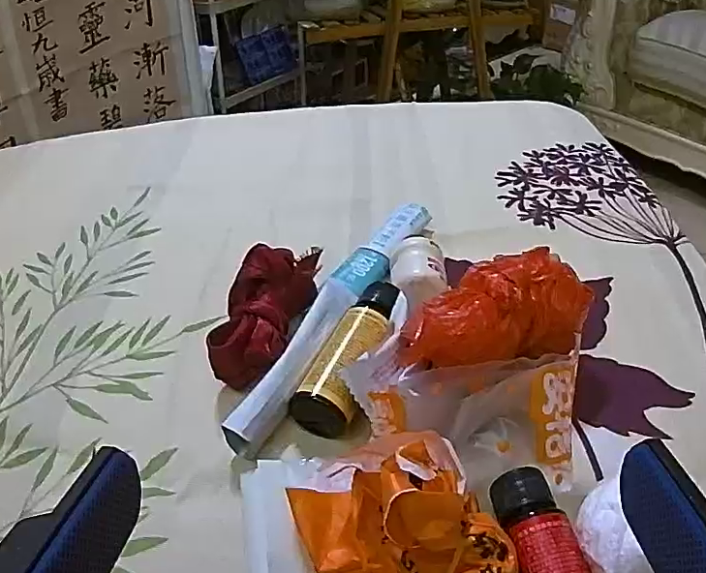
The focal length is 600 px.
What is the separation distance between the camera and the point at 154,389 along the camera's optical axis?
24.2 cm

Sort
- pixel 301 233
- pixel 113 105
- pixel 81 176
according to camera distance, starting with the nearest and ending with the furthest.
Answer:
1. pixel 301 233
2. pixel 81 176
3. pixel 113 105

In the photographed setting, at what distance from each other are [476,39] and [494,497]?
4.101 feet

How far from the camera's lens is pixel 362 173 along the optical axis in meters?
0.378

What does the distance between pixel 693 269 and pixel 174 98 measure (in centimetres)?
101.8

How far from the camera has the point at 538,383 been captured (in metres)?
0.189

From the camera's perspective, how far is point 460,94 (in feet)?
4.495

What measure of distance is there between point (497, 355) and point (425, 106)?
31.0 centimetres

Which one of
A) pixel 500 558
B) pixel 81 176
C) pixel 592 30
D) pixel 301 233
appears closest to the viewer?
pixel 500 558

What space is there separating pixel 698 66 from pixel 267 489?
4.975 feet

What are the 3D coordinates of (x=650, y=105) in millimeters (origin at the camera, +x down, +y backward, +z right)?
(-499, -1426, 807)

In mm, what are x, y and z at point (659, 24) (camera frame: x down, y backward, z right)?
(-707, -1332, 814)

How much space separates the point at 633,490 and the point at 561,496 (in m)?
0.097

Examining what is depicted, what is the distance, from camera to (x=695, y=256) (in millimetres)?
292

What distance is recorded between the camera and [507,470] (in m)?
0.189

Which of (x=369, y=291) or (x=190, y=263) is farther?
(x=190, y=263)

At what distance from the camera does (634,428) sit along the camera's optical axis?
0.209 m

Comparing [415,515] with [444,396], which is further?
[444,396]

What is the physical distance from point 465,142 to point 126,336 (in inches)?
10.38

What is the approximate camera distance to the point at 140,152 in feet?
1.396

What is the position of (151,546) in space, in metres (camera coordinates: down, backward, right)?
(0.090, -0.184, -0.071)

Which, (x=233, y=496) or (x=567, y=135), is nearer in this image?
(x=233, y=496)

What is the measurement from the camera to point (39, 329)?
27.4cm
